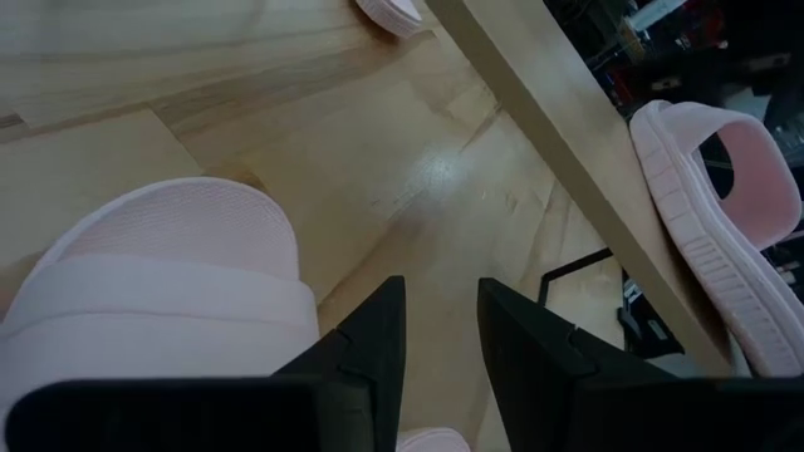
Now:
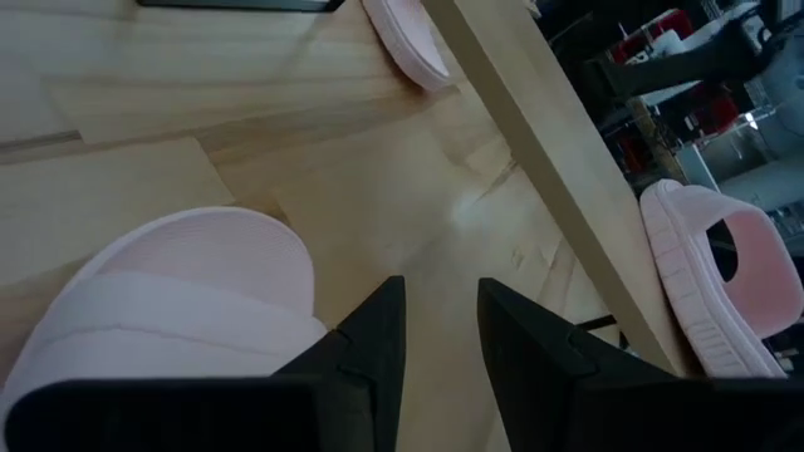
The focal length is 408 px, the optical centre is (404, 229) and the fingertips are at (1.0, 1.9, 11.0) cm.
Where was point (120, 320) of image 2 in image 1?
[93, 304]
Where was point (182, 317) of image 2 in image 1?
[158, 293]
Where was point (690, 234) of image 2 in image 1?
[681, 151]
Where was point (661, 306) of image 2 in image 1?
[656, 231]
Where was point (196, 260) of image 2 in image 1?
[167, 235]
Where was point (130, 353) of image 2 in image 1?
[107, 335]
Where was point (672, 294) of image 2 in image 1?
[666, 215]
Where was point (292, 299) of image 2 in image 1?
[275, 266]
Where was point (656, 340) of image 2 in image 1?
[655, 269]
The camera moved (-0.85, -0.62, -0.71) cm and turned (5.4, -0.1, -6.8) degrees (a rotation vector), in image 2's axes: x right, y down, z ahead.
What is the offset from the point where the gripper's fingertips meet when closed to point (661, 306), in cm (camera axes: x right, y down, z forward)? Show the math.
Same point in image 1: (656, 231)
Lens distortion: small
With the camera's turn undone = (656, 231) rotated by (-5.4, 0.1, 6.8) degrees = (655, 300)
Shift in x = 655 − 661 = -6 px, too small to triangulate
Depth by eye ≈ 21.5 cm
Right of the camera ≈ 13.7 cm
Down from the camera ≈ 4.1 cm
From the fingertips = (right, down, depth) − fingertips = (13.7, 4.1, 21.5) − (1.0, 1.9, 11.0) = (12.7, 2.2, 10.5) cm
Would closing now pinch that exact spot? no
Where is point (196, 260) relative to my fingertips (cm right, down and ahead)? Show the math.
Same point in image 1: (167, 235)
Lens distortion: small
With the camera's turn undone = (167, 235) rotated by (-5.4, 0.1, 6.8) degrees = (166, 245)
Shift in x = 166 − 196 = -30 px
Pixels from centre = 166 − 404 = -238 px
Depth = (focal length × move right − pixels from centre × move ahead) / shift = (408 × (-0.85) − (-238) × (-0.71)) / (-30) = (-346.8 − 168.98) / (-30) = -515.78 / (-30) = 17.2 cm
Right of the camera = (x − centre x) × depth / focal length = (196 − 404) × 17.2 / 408 = -8.8 cm
Down from the camera = (y − centre y) × depth / focal length = (260 − 229) × 17.2 / 408 = 1.3 cm
From the fingertips = (right, down, depth) − fingertips = (-8.8, 1.3, 17.2) − (1.0, 1.9, 11.0) = (-9.8, -0.6, 6.2) cm
Would closing now pinch that exact spot? no
